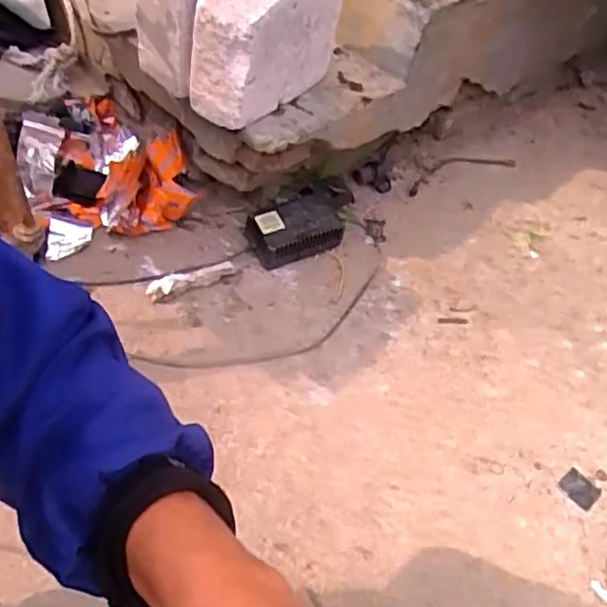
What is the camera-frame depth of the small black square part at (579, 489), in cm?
95.6
